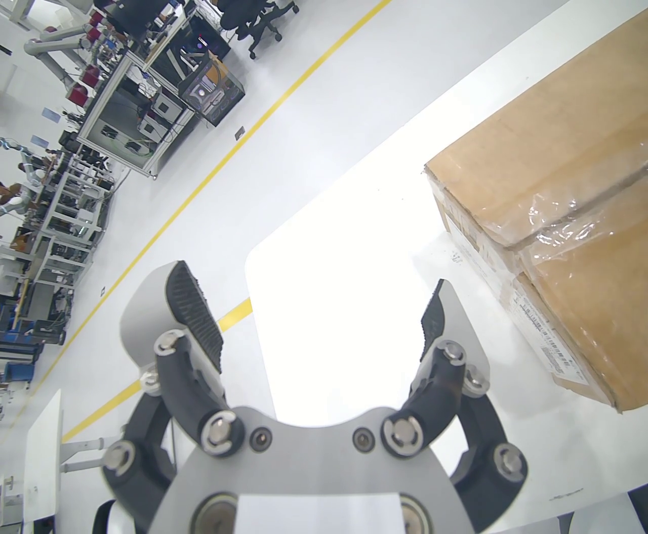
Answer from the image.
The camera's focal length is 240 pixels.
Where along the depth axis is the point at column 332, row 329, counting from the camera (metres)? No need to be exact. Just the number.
0.4
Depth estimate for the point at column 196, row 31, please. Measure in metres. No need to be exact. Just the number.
2.7
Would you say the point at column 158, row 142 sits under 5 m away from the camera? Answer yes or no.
yes
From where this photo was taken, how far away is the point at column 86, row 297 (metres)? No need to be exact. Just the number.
3.4
